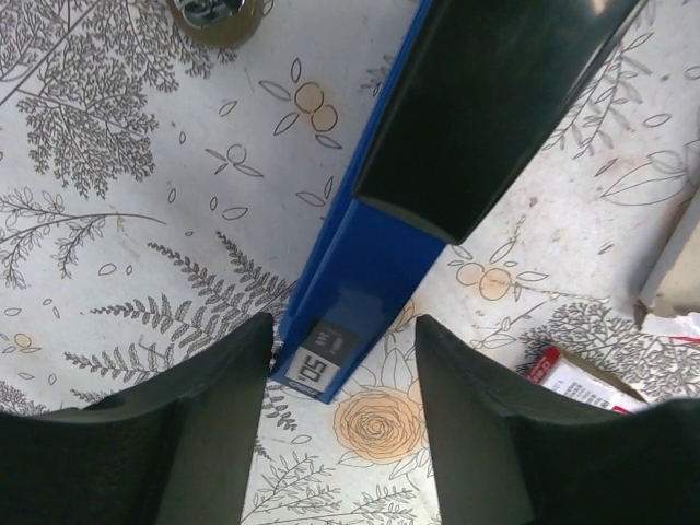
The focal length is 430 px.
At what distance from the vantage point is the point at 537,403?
73 millimetres

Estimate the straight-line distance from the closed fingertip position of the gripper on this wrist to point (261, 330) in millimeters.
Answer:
30

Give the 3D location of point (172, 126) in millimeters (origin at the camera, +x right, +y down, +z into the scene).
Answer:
(-61, -48, 144)

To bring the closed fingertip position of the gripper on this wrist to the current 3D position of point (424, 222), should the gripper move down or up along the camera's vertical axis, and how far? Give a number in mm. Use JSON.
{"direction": "up", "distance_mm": 28}

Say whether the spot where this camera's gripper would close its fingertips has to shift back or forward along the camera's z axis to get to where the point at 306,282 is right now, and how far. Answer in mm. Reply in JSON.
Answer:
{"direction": "back", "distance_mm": 36}

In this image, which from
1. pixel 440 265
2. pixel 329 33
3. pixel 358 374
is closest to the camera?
pixel 329 33

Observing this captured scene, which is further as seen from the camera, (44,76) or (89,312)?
(89,312)

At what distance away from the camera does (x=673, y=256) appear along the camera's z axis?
13.9 centimetres

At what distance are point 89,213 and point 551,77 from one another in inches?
6.29

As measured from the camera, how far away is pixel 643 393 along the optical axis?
0.546 feet

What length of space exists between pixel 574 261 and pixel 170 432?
138mm

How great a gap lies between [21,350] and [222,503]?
0.496 feet

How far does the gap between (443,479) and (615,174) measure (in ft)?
0.36

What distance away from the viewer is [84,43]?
0.446 feet

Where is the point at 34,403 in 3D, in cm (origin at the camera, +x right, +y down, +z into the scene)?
(-14.9, 6.3, 19.7)

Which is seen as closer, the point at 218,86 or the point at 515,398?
the point at 515,398

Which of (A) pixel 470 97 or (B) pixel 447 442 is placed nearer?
(A) pixel 470 97

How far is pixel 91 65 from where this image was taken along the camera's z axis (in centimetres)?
13.9

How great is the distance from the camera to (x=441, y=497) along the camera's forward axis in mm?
109

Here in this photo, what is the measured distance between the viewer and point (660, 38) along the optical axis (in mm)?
122

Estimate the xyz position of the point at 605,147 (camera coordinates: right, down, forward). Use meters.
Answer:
(0.081, -0.039, 0.134)

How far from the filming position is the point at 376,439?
0.19 meters

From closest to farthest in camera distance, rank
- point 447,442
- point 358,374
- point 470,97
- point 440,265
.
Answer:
1. point 470,97
2. point 447,442
3. point 440,265
4. point 358,374

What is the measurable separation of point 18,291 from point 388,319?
162mm

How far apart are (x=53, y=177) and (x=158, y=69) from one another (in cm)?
5.9

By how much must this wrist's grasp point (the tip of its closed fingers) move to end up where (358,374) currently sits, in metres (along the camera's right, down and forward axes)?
(0.006, 0.025, 0.025)

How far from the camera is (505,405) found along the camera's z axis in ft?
0.24
